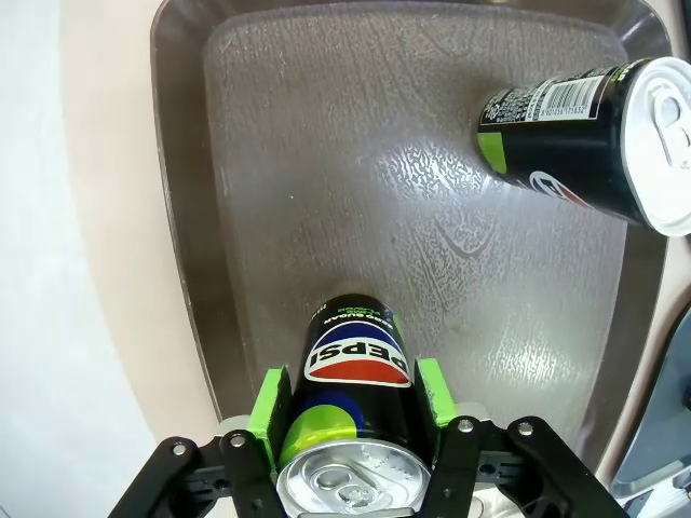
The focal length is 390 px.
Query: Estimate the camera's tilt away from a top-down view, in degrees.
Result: 19
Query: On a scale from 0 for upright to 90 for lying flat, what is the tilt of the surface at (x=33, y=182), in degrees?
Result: 90
